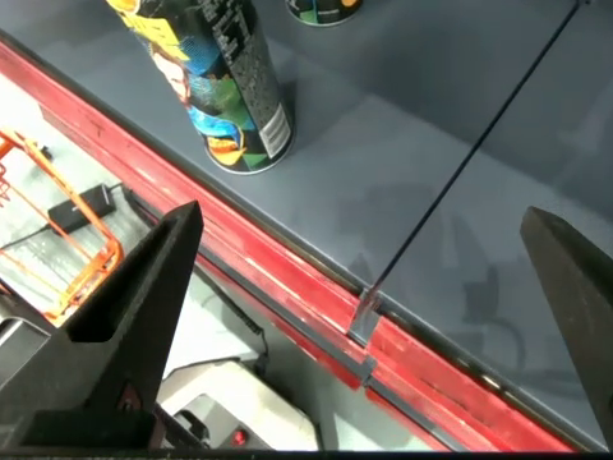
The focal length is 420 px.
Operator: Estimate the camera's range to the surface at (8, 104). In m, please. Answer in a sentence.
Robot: The surface at (8, 104) sits 1.781 metres from the camera.
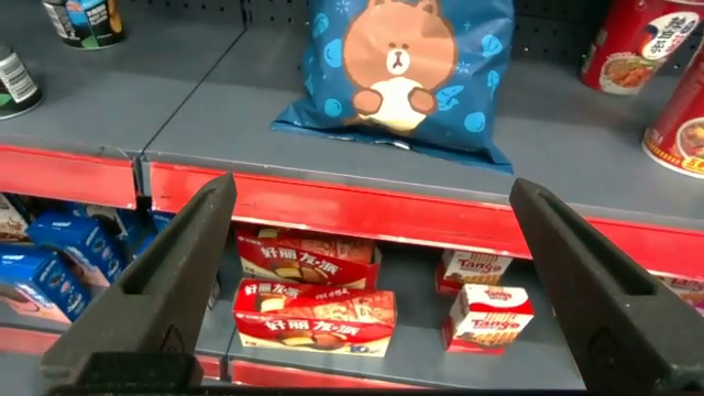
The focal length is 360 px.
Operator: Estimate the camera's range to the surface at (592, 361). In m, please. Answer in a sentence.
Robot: The surface at (592, 361) sits 0.082 metres from the camera.
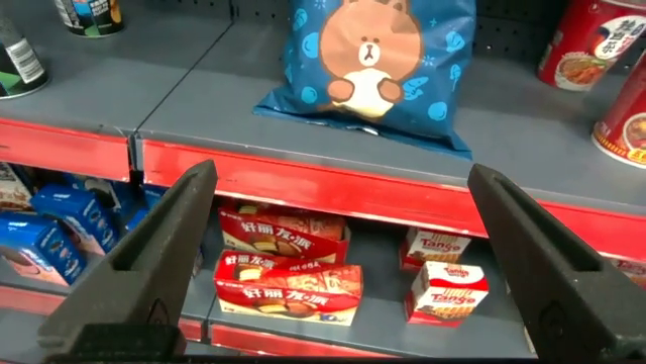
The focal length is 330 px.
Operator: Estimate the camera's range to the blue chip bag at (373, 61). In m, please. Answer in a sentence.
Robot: The blue chip bag at (373, 61) sits 0.286 metres from the camera.
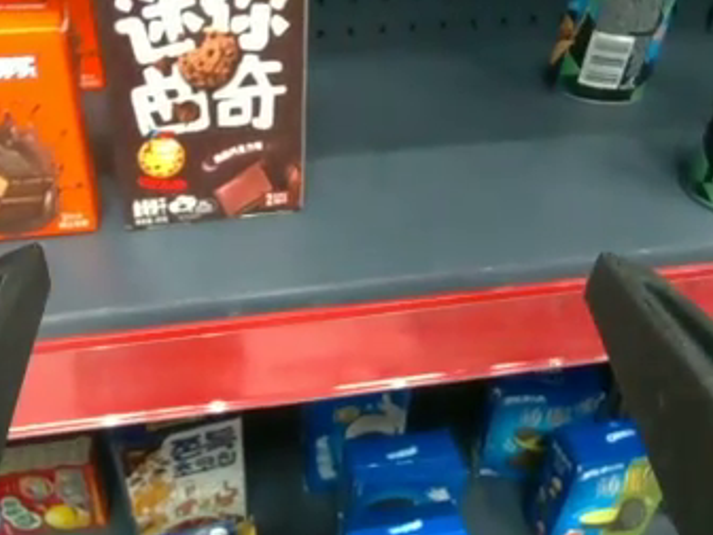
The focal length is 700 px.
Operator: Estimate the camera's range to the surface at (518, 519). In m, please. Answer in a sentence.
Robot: The surface at (518, 519) sits 0.688 metres from the camera.
